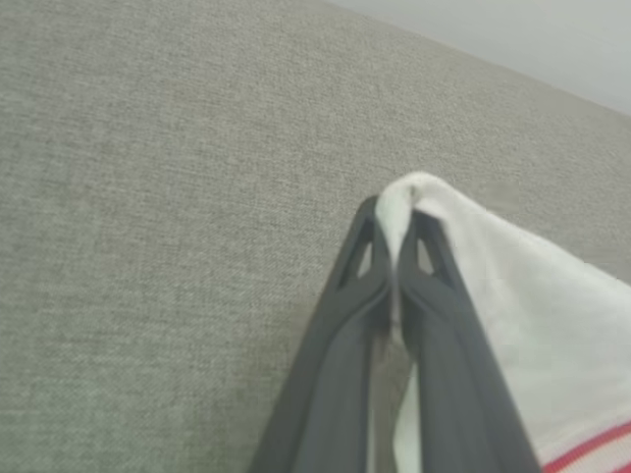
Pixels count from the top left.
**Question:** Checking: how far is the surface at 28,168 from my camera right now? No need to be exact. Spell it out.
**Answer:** One hundred sixty-five millimetres.

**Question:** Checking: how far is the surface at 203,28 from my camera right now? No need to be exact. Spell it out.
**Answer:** Two hundred fifty-three millimetres.

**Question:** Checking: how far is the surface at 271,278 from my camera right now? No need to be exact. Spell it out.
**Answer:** One hundred sixty-six millimetres.

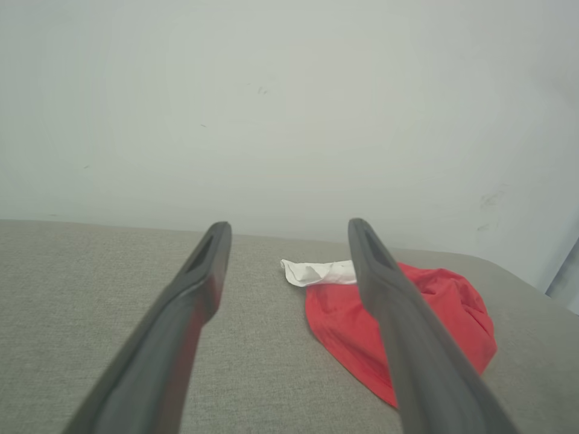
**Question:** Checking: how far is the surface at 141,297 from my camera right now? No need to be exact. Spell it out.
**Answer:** Three hundred twenty-eight millimetres.

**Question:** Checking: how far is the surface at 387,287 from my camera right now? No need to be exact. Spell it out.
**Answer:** Seventy-three millimetres.

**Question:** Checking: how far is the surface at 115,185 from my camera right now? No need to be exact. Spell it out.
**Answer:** Six hundred four millimetres.

